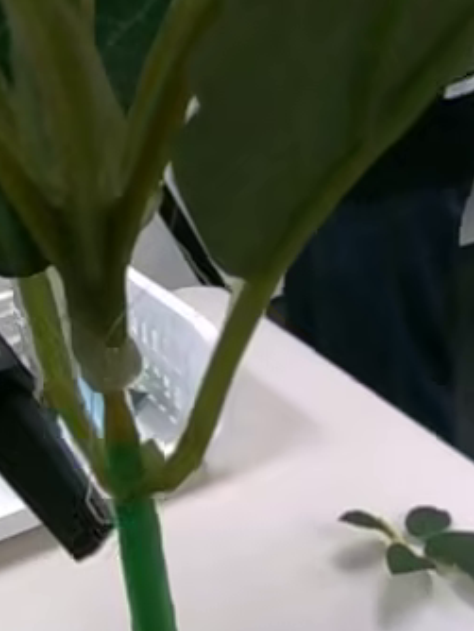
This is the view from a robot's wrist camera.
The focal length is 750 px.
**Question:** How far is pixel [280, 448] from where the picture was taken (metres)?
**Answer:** 0.671m

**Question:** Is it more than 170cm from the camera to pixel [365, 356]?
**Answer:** No

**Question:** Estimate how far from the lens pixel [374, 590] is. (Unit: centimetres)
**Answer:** 51.0cm

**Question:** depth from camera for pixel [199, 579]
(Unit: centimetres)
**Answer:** 53.0cm

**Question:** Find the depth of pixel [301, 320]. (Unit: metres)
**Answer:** 1.102m

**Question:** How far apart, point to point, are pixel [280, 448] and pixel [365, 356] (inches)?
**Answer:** 16.5in

